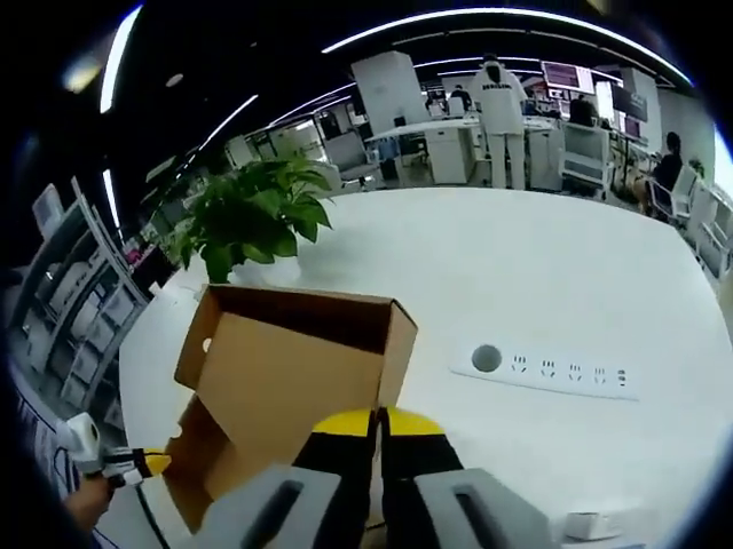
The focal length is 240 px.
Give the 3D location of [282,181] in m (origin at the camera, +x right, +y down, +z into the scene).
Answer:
(-0.172, -0.209, 0.379)

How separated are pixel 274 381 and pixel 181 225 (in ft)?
1.081

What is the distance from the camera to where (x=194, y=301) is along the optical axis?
68.8 cm

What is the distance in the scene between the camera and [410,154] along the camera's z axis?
3658 mm

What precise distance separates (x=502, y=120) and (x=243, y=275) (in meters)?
2.404

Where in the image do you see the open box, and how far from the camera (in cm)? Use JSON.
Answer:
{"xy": [286, 378], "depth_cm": 18.2}

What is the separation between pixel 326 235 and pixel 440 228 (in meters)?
0.332

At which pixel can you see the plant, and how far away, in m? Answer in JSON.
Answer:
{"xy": [246, 217], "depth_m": 0.376}

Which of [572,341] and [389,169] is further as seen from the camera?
[389,169]

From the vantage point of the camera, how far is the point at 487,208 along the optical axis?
0.561 metres

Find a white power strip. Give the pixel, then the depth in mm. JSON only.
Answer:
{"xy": [550, 368], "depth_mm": 243}

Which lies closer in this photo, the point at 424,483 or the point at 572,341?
the point at 424,483

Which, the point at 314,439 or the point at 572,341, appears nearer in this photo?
the point at 314,439

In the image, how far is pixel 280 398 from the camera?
0.581ft

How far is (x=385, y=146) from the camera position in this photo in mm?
3340

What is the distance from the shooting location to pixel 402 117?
12.393ft

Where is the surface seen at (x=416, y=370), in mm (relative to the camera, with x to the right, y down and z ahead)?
(52, 99, 308)

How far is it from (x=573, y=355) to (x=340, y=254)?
52.3 cm

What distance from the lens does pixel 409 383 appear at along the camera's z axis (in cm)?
29.6

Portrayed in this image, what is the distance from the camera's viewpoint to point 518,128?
1574 millimetres
